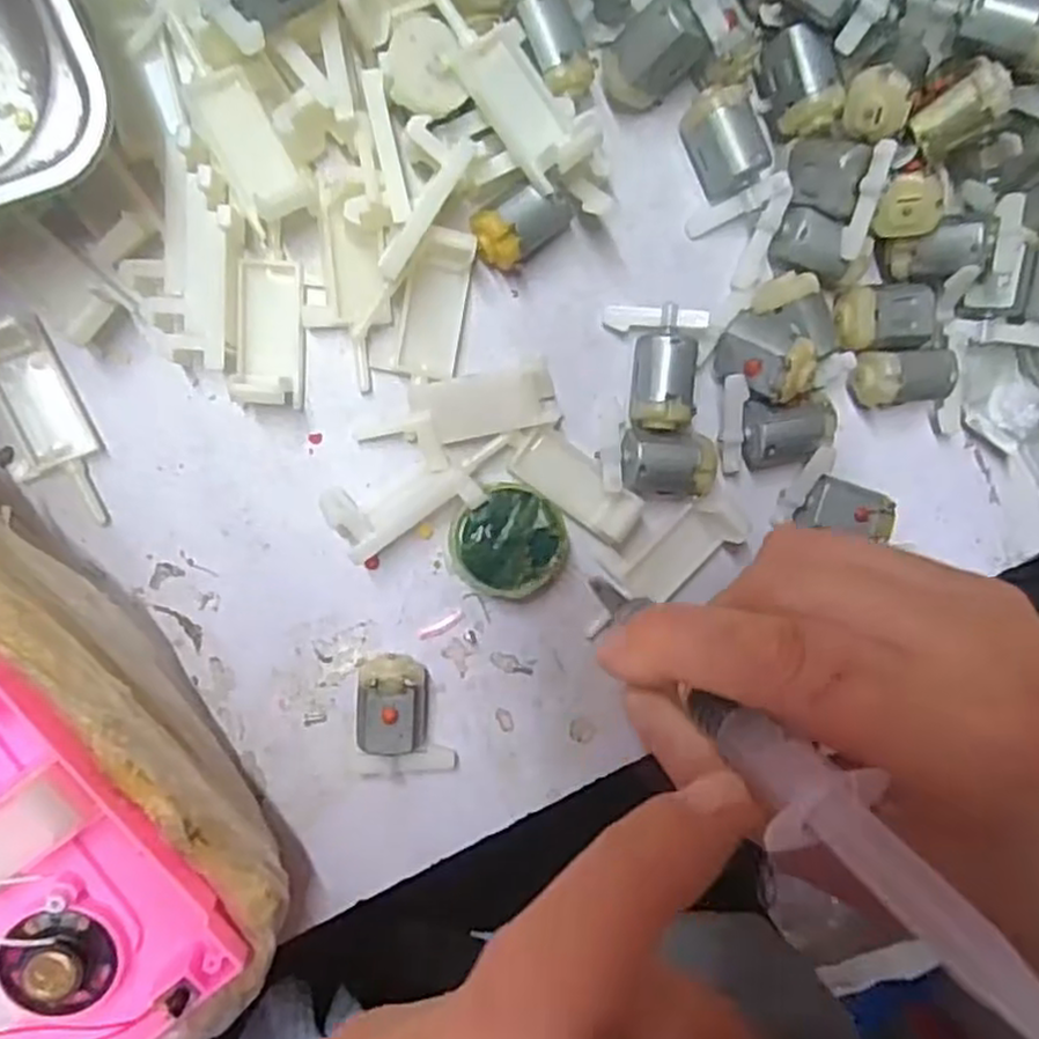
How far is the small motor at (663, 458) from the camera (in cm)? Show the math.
Edge pixels: (620, 462), (718, 462)
Real size ≈ 2.9 cm
Size in the image = 718 - 620 = 98 px
Focal length ≈ 810 px
Distance = focal length × real size / size in the image = 810 × 2.9 / 98 = 24.0 cm
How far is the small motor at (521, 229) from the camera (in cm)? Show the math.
Edge pixels: (478, 253), (568, 200)
Real size ≈ 3.0 cm
Size in the image = √((568 - 478)² + (253 - 200)²) = 104 px
Distance = focal length × real size / size in the image = 810 × 3.0 / 104 = 23.4 cm
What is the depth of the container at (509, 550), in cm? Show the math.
Edge pixels: (448, 542), (570, 542)
Real size ≈ 3.6 cm
Size in the image = 570 - 448 = 122 px
Distance = focal length × real size / size in the image = 810 × 3.6 / 122 = 23.9 cm
